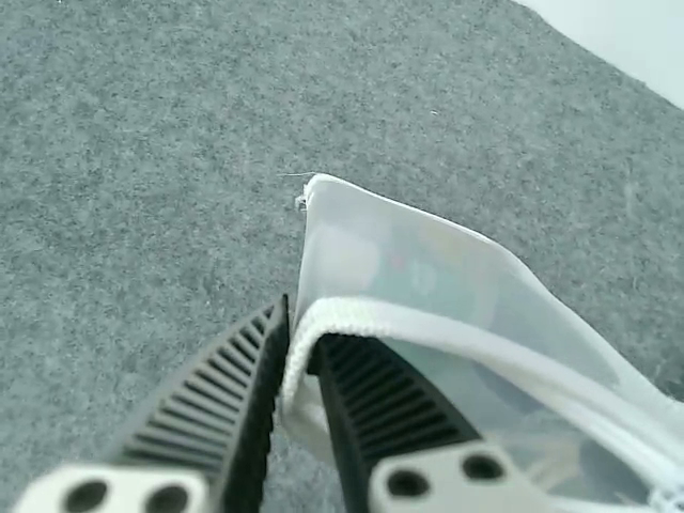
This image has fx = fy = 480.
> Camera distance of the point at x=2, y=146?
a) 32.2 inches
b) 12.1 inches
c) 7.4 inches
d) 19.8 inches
b
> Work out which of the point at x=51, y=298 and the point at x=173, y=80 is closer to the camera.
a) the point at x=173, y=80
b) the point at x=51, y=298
b
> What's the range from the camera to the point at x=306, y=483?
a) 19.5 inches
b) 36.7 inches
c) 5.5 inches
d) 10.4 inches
d
